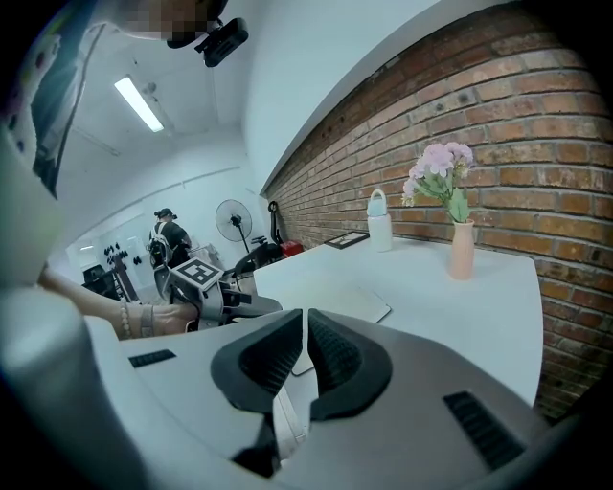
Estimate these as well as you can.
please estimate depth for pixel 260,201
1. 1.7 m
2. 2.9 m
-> 2
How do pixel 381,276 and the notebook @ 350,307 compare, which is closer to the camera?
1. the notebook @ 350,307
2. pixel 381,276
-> 1
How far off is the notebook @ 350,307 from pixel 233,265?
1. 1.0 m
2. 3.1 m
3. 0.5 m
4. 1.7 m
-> 2
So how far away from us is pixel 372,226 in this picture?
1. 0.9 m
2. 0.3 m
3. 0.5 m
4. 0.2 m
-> 3
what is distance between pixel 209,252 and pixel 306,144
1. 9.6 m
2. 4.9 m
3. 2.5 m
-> 3
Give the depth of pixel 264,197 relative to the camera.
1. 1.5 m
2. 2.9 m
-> 2
